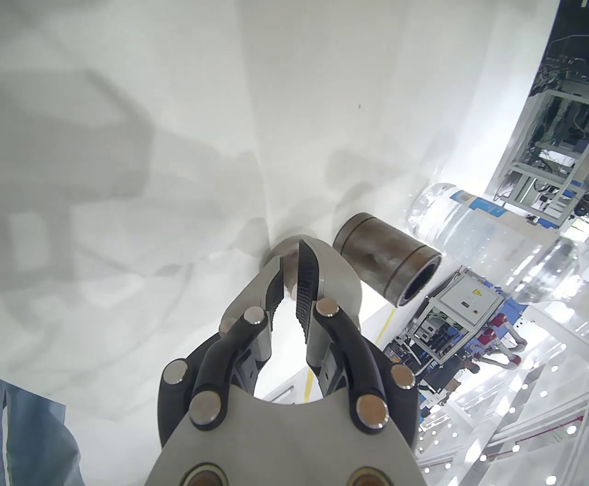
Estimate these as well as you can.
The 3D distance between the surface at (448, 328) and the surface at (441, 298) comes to fifty-nine centimetres.
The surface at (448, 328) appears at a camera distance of three hundred ninety centimetres.
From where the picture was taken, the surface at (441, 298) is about three hundred eighty-three centimetres away.
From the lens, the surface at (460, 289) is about three hundred eighty-four centimetres away.
